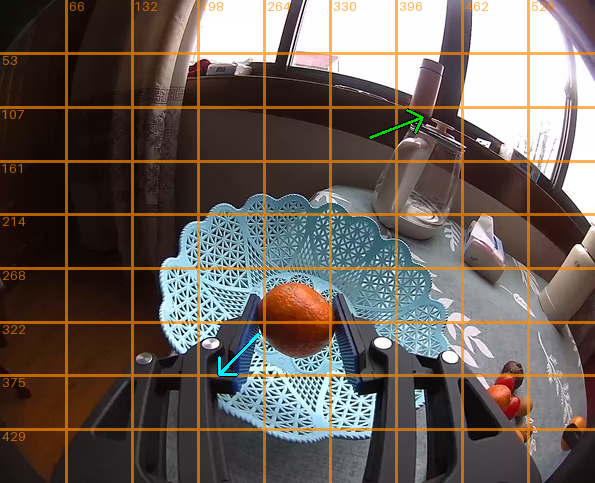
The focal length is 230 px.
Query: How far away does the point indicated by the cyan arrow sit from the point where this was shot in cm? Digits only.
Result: 6.3
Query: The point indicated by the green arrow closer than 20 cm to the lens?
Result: No.
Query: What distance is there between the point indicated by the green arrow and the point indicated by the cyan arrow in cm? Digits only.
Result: 62.8
